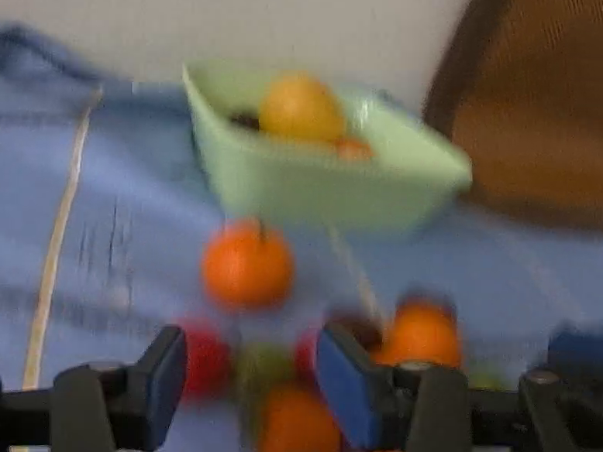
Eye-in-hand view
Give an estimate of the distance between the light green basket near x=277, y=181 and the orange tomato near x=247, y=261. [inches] About 3.0 in apart.
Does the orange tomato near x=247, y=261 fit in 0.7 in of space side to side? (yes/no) no
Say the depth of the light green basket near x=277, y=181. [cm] Looks like 30.7 cm.
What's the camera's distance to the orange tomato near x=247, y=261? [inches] Roughly 9.6 in.
